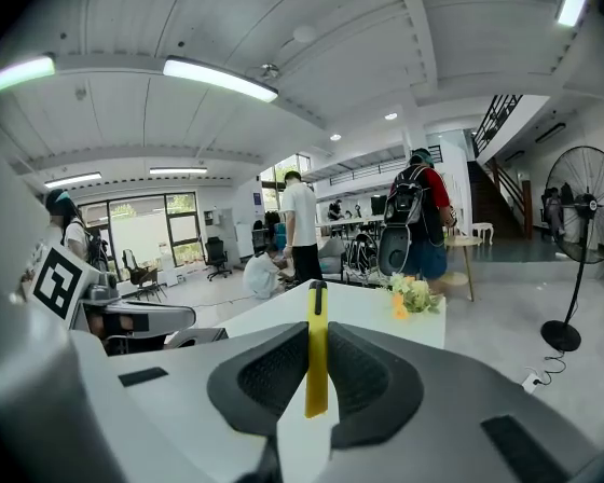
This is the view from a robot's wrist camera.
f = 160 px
**What's the distance to point (383, 312) from the camera position, in feet? Digits only.**
1.4

**Answer this for the image: point (374, 307) closer to the camera than point (371, 116)? Return a boolean.**
True

**Say the depth of point (442, 279). (in feet) Digits only.**
4.6

**Tell me the distance between the camera and point (227, 183). (in feet) Digits only.**
16.3

**What's the length of the vector from point (468, 233) to point (383, 312), in feet? Digits only.**
13.4

**Point (442, 279) is how far from point (337, 266), in feet? Digits only.**
4.1

